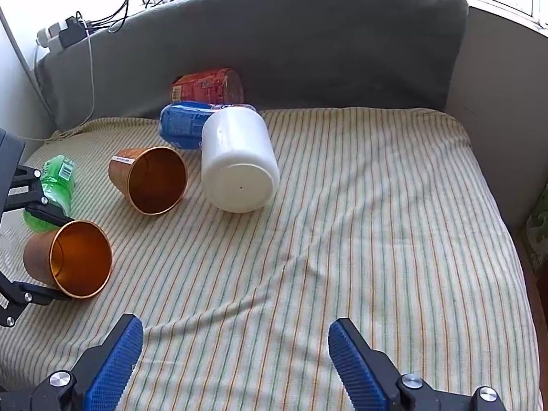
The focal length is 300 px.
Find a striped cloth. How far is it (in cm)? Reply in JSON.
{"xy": [381, 229], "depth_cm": 23.1}
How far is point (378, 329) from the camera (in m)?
0.181
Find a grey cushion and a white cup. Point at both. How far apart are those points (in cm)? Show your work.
Grey cushion: at (304, 43), depth ≈ 34.5 cm
White cup: at (240, 170), depth ≈ 23.8 cm
Difference in the image plane ≈ 24.7 cm
Depth difference = 34.5 - 23.8 = 10.7 cm
Total distance = √(difference in the image plane² + depth difference²) = √(24.7² + 10.7²) = 26.9 cm
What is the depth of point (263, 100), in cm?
43.5
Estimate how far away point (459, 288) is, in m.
0.174
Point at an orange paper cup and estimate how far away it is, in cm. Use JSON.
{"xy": [150, 177], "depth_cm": 31.9}
